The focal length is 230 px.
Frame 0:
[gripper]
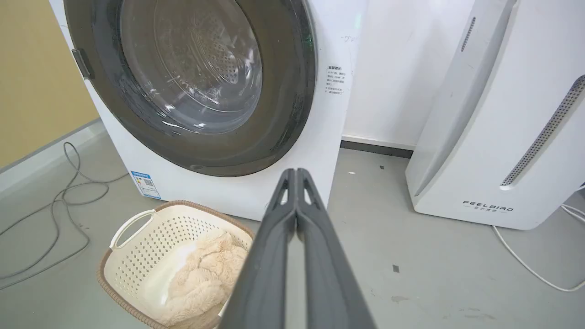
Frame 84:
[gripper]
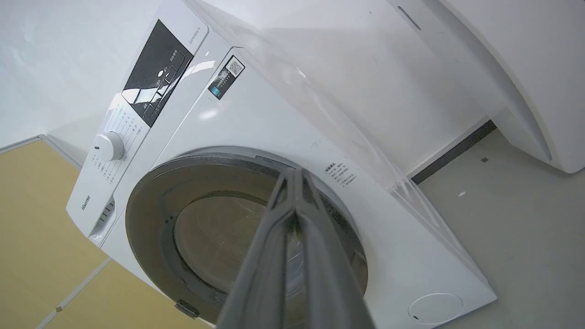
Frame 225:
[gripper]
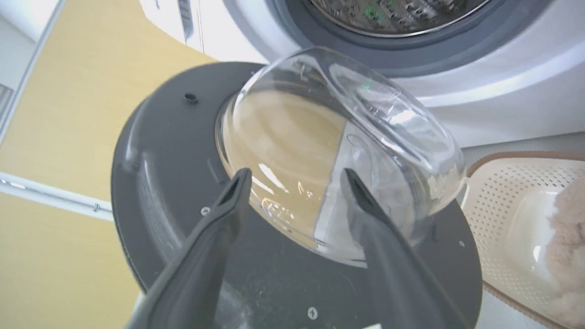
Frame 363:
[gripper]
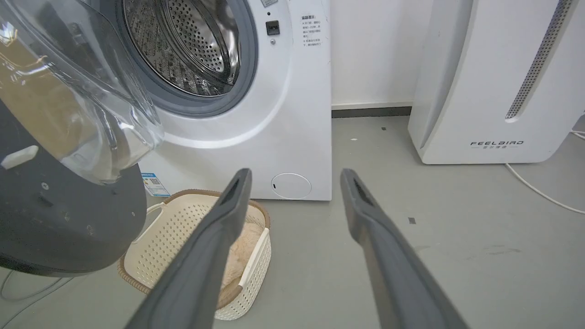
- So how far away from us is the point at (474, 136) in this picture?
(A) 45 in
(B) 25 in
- B
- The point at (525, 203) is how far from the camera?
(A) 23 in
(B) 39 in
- A
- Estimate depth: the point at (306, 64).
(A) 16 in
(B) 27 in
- A
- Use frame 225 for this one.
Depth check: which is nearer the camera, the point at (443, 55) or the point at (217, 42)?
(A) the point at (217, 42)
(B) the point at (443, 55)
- B
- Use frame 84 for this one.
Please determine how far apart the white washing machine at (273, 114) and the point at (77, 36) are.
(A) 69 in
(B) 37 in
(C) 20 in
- B
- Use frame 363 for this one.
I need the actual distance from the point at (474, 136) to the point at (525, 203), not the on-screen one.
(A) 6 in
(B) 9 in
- B
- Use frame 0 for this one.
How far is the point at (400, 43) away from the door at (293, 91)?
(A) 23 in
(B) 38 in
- A
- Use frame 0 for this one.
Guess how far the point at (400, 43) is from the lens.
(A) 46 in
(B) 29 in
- B
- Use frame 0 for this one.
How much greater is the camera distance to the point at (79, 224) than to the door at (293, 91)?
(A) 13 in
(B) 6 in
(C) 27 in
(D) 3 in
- A
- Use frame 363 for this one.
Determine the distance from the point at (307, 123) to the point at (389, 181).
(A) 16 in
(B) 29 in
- A
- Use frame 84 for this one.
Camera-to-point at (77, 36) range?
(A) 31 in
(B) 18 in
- A
